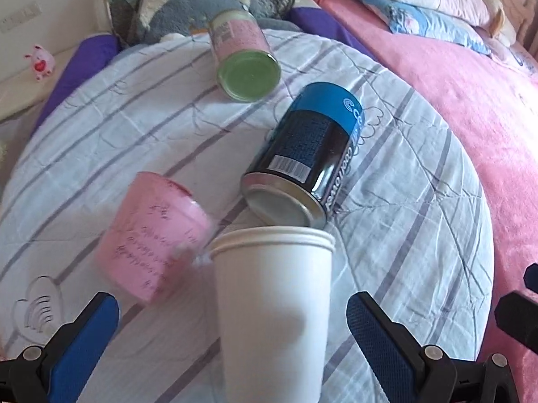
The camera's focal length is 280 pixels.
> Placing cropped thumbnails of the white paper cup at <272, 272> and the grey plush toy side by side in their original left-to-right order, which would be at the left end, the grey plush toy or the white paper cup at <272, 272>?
the grey plush toy
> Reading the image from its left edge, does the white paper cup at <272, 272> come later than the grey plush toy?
yes
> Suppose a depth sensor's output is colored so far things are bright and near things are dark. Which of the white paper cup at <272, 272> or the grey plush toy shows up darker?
the white paper cup
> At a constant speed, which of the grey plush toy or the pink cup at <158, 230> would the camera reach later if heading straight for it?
the grey plush toy
